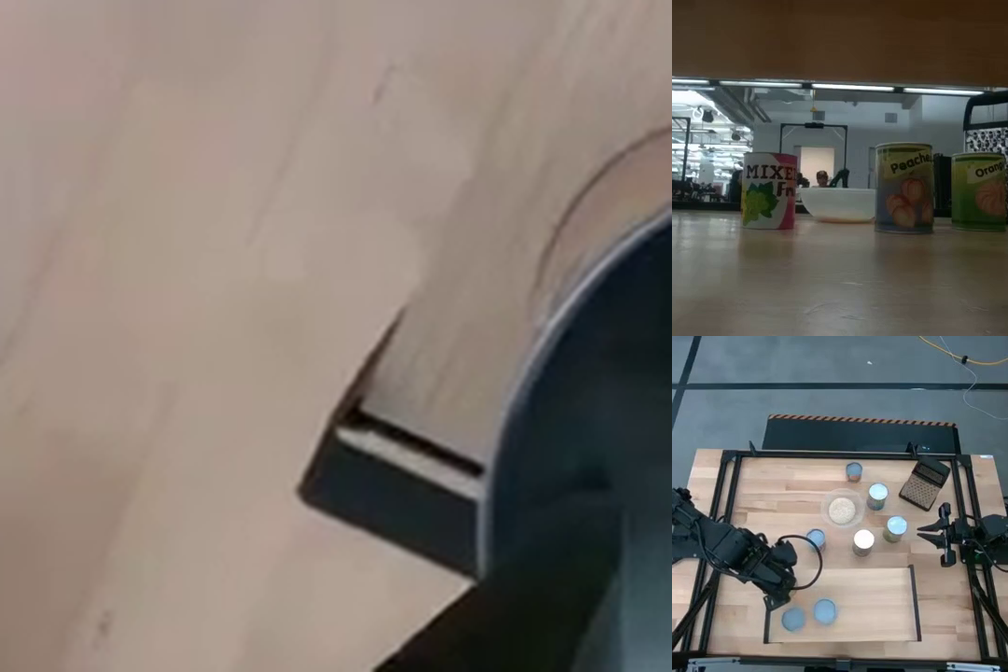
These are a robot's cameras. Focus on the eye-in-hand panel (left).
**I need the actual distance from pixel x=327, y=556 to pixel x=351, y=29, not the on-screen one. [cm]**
Around 14.8 centimeters.

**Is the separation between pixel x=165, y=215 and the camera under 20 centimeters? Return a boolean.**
False

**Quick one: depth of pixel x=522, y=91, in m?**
Around 0.194 meters.

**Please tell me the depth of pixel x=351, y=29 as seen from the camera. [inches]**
Around 13.4 inches.

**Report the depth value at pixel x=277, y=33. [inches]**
Around 13.6 inches.

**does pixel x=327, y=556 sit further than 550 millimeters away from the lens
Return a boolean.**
False

